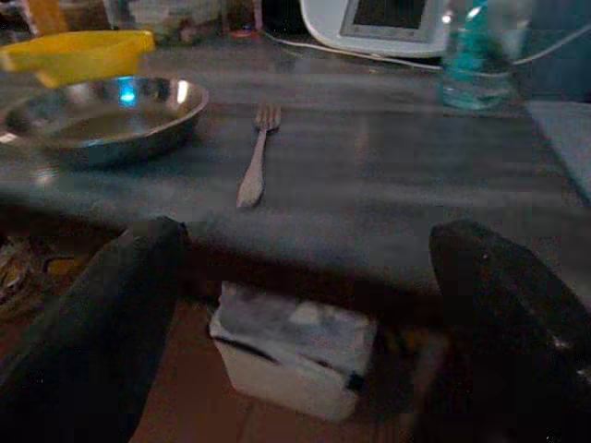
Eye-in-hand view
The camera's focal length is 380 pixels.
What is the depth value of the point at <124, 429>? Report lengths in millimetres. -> 65 mm
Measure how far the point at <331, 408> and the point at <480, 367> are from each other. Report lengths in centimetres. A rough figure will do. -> 79 cm
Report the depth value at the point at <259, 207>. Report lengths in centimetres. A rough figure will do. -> 25 cm
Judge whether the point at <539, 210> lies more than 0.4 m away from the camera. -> No
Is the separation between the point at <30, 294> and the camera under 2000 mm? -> Yes
